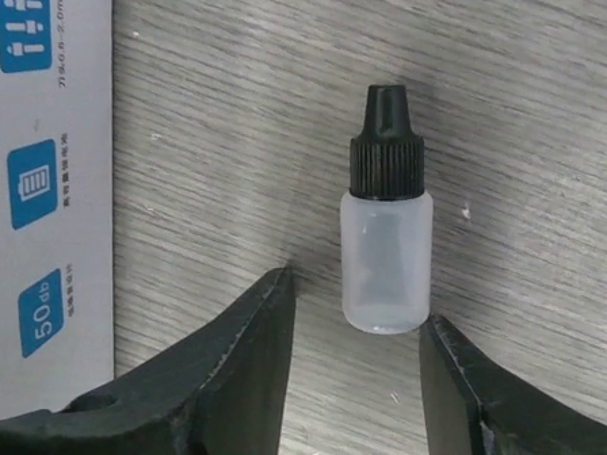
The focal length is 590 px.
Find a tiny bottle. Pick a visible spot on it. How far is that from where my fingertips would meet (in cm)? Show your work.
Where the fingertips would meet: at (348, 325), depth ≈ 14.9 cm
Tiny bottle: at (388, 202), depth ≈ 12.3 cm
Ahead = object depth − fingertip depth = 12.3 − 14.9 = -2.6 cm
Right of the fingertips ≈ 0.9 cm
Down from the fingertips ≈ -2.9 cm
Total distance = √(ahead² + right² + down²) = √((-2.6)² + 0.9² + (-2.9)²) = 4.0 cm
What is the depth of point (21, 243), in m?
0.114
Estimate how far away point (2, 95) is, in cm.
10.1
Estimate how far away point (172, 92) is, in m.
0.138
